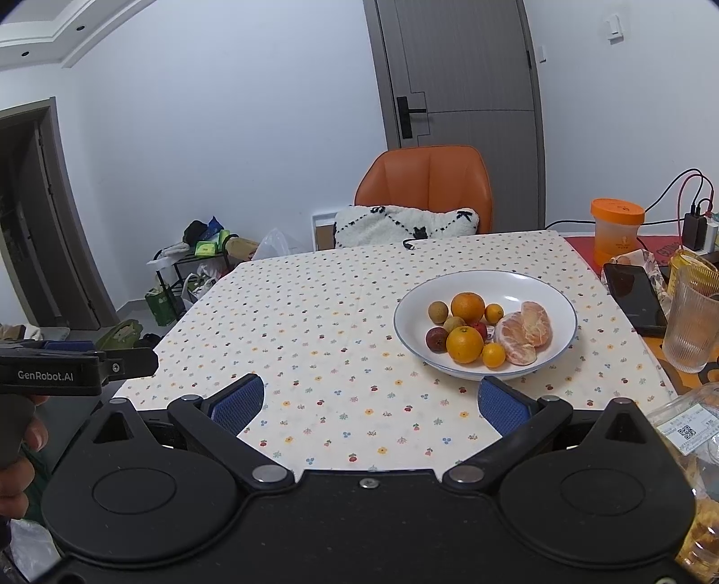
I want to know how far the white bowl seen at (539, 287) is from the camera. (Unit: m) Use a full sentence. From the lens, the white bowl seen at (539, 287) is about 0.387 meters away.
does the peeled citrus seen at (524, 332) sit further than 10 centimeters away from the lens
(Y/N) Y
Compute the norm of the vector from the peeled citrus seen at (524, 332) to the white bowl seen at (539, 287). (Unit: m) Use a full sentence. In the real scene, the peeled citrus seen at (524, 332) and the white bowl seen at (539, 287) are separated by 0.097 meters, point to point.
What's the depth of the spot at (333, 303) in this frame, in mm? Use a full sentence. The spot at (333, 303) has a depth from the camera of 509 millimeters.
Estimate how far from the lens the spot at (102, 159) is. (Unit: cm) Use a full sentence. The z-distance from the camera to the spot at (102, 159) is 178.3 centimeters.
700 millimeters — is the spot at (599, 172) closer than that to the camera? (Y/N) N
